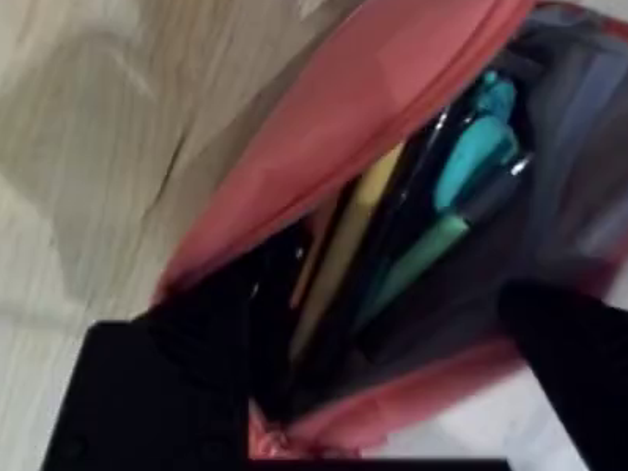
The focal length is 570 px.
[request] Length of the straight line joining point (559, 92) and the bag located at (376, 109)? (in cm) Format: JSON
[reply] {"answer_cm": 7.6}
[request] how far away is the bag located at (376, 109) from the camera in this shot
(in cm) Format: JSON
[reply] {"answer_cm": 19.0}
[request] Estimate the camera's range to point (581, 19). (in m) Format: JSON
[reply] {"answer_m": 0.221}
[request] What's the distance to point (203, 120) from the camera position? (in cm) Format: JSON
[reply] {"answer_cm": 22.5}
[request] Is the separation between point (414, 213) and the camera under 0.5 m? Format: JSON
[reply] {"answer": true}
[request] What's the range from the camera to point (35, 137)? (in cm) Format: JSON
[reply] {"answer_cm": 20.7}
